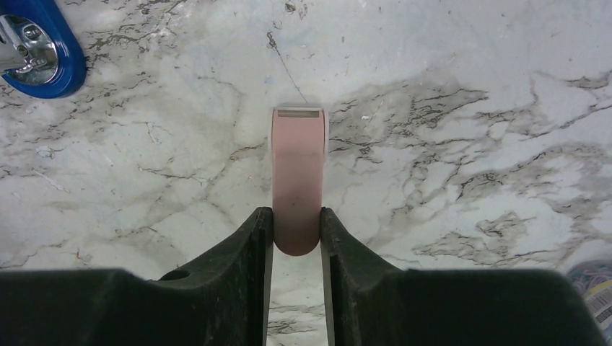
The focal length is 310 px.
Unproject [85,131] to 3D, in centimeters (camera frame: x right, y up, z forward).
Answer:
(-11.4, 2.2, 15.9)

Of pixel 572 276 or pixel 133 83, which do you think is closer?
pixel 133 83

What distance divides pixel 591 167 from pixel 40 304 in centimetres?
24.0

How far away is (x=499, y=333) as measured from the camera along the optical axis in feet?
0.097

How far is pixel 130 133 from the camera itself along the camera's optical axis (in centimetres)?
16.0

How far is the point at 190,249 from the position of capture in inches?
7.58

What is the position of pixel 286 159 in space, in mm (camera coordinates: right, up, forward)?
(-9, 6, 133)

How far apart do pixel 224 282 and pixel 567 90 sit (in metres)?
0.189

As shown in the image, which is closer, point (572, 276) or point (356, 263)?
point (356, 263)

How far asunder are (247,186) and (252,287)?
92 millimetres

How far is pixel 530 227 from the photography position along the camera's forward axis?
194 millimetres

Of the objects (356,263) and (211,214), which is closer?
(356,263)

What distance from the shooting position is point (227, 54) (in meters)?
0.146

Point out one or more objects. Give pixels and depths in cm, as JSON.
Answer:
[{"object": "pink eraser", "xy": [296, 173], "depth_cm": 13.5}]

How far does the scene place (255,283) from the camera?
0.093m

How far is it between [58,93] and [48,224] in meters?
0.085

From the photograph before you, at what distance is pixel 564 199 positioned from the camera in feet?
0.610

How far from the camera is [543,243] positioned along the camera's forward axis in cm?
19.9
